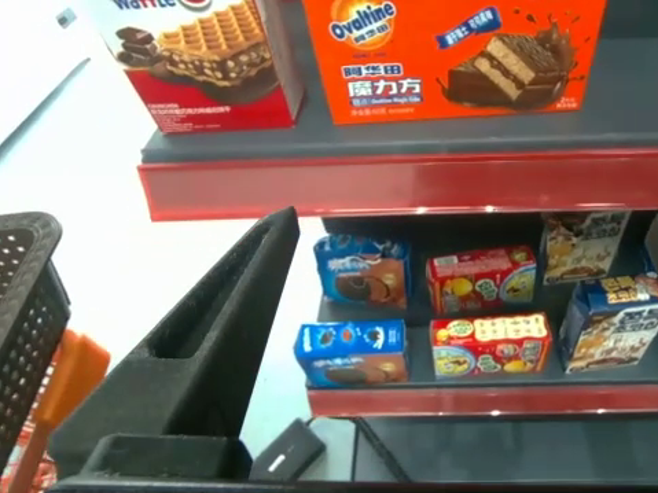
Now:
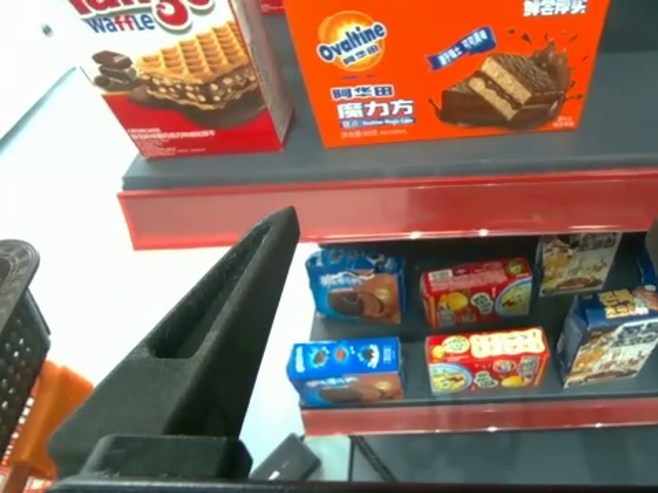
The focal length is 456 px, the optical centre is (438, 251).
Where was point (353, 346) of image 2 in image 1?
[359, 328]
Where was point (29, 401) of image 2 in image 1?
[49, 369]
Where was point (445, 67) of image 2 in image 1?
[452, 47]
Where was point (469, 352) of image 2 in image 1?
[472, 335]
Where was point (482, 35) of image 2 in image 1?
[488, 15]
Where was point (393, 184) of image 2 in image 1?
[401, 160]
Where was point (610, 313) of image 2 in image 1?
[612, 299]
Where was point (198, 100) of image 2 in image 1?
[215, 77]
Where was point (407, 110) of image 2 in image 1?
[415, 89]
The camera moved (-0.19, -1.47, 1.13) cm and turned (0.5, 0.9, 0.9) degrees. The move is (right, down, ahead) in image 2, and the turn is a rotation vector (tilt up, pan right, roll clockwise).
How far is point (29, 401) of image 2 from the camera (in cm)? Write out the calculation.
Same point in image 1: (49, 369)
Lens distortion: too large to triangulate
Depth ~ 33.1 cm
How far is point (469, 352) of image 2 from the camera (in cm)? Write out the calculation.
Same point in image 1: (472, 335)
Lens distortion: small
Without the rotation = (472, 335) rotated by (-0.5, -0.9, -0.9) degrees = (466, 339)
Shift in y = 339 - 352 = -13 px
Pixels from centre = 339 - 251 = 88 px
Depth = (focal length * move down - pixels from centre * move ahead) / shift = (456 * (-1.47) - 88 * 1.13) / (-13) = (-670.32 - 99.44) / (-13) = -769.76 / (-13) = 59.2 cm
